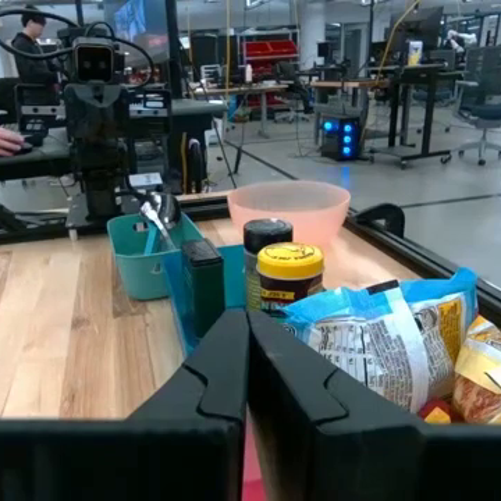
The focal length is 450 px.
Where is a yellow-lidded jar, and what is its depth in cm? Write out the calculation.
Location: (290, 262)
Edge pixels: (261, 279), (322, 274)
Apparent size = √((322 − 261)² + (279 − 274)²) = 61 px
Actual size ≈ 4.4 cm
Distance = focal length × actual size ÷ apparent size = 450 × 4.4 ÷ 61 = 32.5 cm
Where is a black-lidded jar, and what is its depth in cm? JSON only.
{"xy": [267, 231], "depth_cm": 39.4}
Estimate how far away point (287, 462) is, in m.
0.07
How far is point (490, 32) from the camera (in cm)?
495.8
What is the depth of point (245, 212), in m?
0.63
